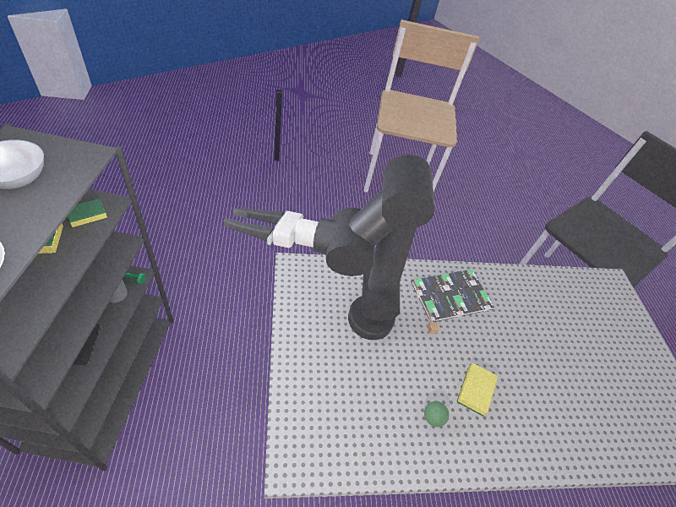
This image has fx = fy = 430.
Depth estimate for the ball at pixel (436,413), please. Use feet. Answer in JSON. Answer: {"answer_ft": 3.2}
Is the sponge at pixel (477,389) at a shallower depth than the book at pixel (451,295)? Answer in JSON. Answer: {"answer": true}
Looking at this photo, what's the depth of the point at (472,282) (feet)? Answer in JSON. Answer: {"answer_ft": 4.2}
The point at (650,373) vs the point at (377,260): is the first one farther from the camera? Answer in JSON. Answer: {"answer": true}
What distance separates the point at (443,204) from the camera (feet)? Answer in JSON. Answer: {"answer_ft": 8.7}
The point at (112,427) and the point at (461,215): how much farther off is the second one (feet)? Answer in JSON. Answer: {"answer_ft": 3.3}
What's the straight distance from the book at pixel (451,295) over to the ball at pixel (436,413) (feet)? Answer in JSON. Answer: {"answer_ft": 1.2}
